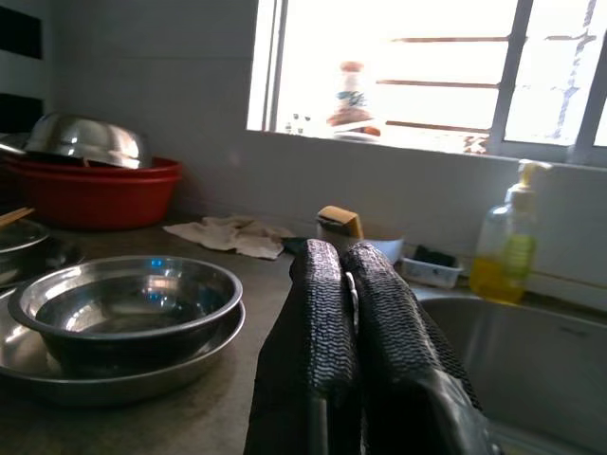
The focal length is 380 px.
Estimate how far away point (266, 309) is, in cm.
40.9
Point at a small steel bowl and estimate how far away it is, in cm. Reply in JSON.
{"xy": [127, 315], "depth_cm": 34.1}
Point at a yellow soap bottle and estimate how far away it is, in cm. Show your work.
Pixel: (503, 264)
Edges: (494, 300), (526, 160)
Size in the image = √((526 - 494)² + (300 - 160)²) = 144 px
True size ≈ 19.7 cm
Distance from the camera = focal length · true size / size in the image = 380 · 19.7 / 144 = 52.0 cm
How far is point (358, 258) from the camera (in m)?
0.09
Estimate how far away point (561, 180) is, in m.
0.54
